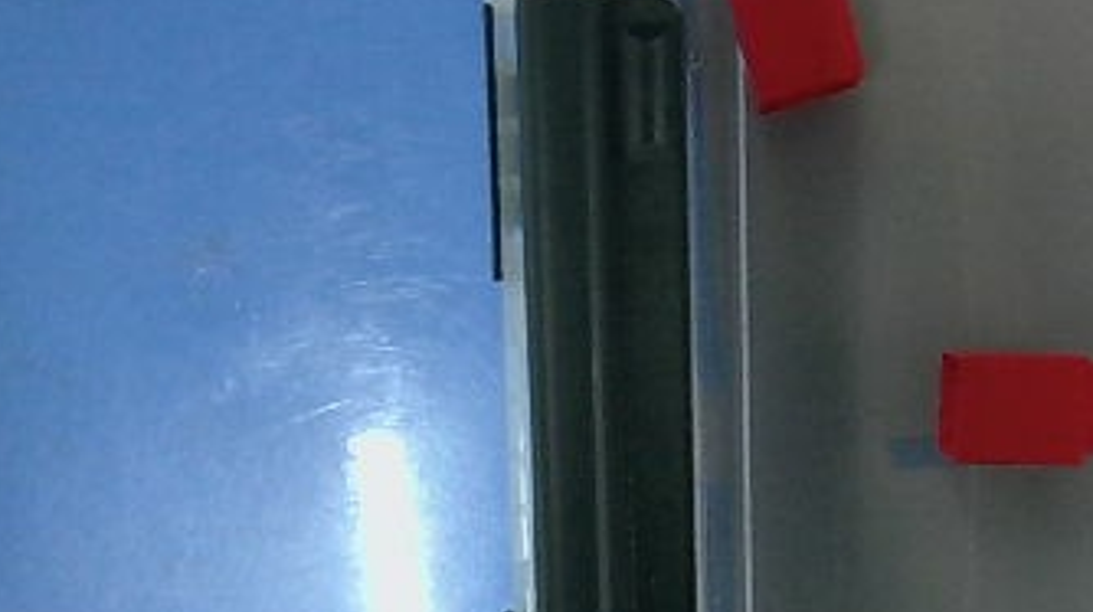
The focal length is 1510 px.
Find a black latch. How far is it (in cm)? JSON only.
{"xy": [590, 142], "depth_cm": 29.0}
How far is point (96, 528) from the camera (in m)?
0.476
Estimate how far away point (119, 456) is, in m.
0.473
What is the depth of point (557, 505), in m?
0.298
